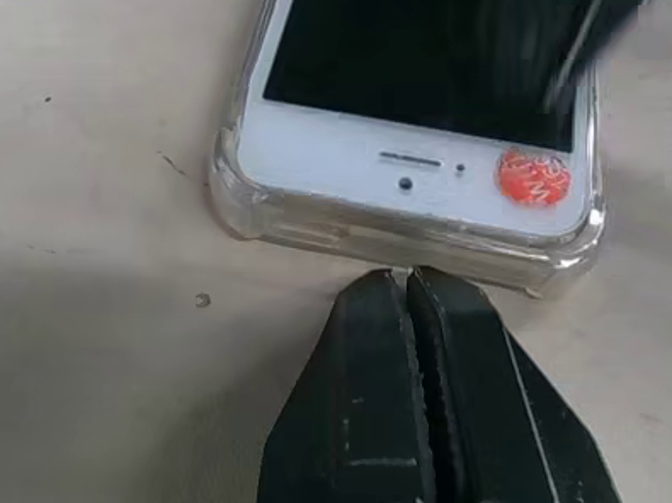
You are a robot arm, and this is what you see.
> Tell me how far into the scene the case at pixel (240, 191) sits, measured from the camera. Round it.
It's roughly 10 centimetres from the lens.
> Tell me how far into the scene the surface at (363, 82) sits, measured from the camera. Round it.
It's roughly 11 centimetres from the lens.
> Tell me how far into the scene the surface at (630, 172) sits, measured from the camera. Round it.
It's roughly 12 centimetres from the lens.
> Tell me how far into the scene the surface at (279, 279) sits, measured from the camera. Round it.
It's roughly 10 centimetres from the lens.
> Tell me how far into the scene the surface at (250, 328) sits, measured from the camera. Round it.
It's roughly 10 centimetres from the lens.
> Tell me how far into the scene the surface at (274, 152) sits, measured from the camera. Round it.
It's roughly 10 centimetres from the lens.
